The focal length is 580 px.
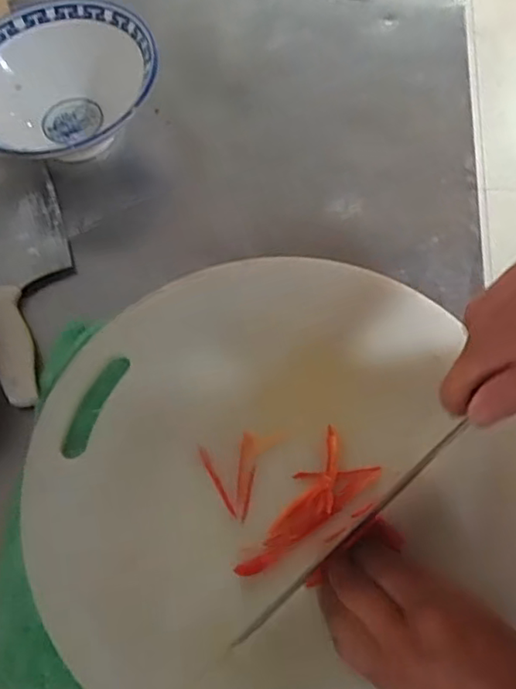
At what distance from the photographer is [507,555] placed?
400 mm

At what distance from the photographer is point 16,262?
534 mm

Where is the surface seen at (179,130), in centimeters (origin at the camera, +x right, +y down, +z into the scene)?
(-8.3, -22.3, 62.1)

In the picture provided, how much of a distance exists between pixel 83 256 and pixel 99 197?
2.66 inches

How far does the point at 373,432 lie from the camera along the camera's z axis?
43.7 centimetres

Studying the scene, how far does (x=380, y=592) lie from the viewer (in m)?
0.335

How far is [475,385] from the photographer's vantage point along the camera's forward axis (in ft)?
1.077

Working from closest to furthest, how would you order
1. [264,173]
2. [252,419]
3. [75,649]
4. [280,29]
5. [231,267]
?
[75,649] → [252,419] → [231,267] → [264,173] → [280,29]

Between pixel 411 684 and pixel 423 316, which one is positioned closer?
pixel 411 684

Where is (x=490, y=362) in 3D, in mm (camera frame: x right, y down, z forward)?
(128, 10, 324)

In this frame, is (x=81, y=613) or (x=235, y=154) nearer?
(x=81, y=613)

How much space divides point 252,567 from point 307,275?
0.238 metres

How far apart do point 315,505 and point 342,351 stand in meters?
0.123

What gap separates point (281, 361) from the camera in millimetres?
462

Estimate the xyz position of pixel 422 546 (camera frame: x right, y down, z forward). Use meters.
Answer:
(0.113, 0.139, 0.399)

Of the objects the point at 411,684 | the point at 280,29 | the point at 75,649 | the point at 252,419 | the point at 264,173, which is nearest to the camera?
the point at 411,684

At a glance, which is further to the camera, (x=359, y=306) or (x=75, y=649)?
(x=359, y=306)

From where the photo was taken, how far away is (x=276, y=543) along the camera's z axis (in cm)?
40.1

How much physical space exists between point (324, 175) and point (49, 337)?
299mm

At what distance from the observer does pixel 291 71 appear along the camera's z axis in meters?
0.643

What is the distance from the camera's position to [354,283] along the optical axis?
495 millimetres

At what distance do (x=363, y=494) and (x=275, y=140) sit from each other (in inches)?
14.63

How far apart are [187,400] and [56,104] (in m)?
0.357
